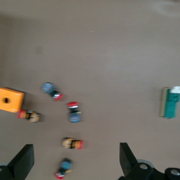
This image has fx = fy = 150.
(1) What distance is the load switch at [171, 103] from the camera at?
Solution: Its depth is about 0.585m.
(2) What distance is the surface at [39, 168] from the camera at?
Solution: Its depth is about 0.600m.
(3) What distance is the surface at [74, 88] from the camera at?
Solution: Its depth is about 0.580m.
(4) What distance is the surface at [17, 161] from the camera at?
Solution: Its depth is about 0.112m.
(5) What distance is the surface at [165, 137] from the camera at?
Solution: Its depth is about 0.632m.
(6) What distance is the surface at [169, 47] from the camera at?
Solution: Its depth is about 0.596m.
